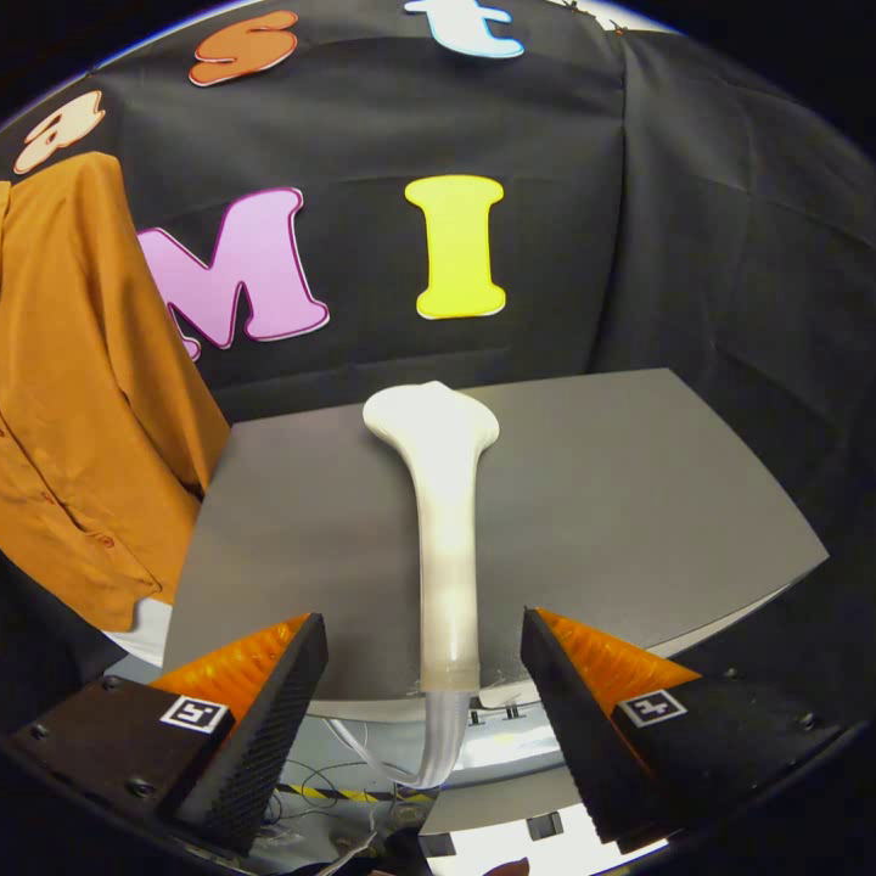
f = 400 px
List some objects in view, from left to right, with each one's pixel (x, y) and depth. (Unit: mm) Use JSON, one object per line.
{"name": "purple letter", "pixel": [256, 256], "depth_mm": 528}
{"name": "white plastic bone", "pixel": [441, 433], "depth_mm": 295}
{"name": "yellow letter", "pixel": [455, 208], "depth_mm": 536}

